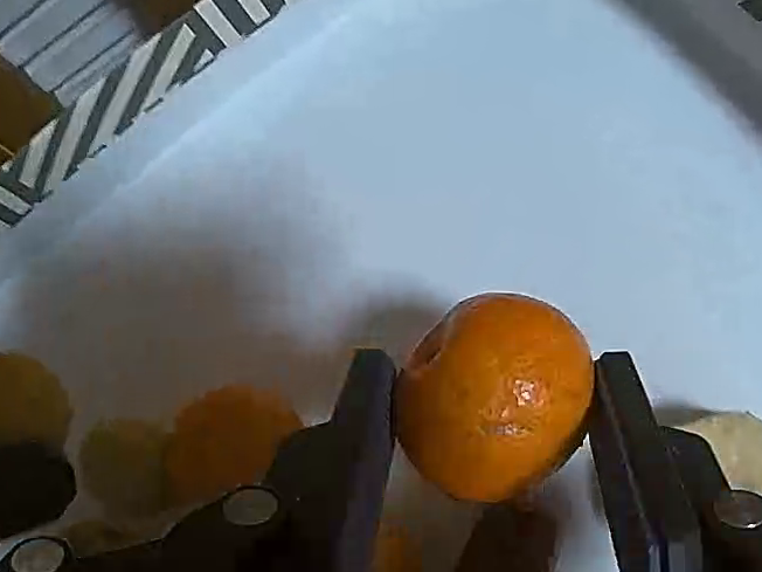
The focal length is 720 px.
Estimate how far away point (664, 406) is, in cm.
14.4
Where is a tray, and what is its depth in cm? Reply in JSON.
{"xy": [512, 71], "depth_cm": 18.7}
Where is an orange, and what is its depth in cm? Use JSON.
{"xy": [499, 383], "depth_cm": 10.4}
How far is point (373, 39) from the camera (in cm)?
20.1
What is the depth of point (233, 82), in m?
0.198
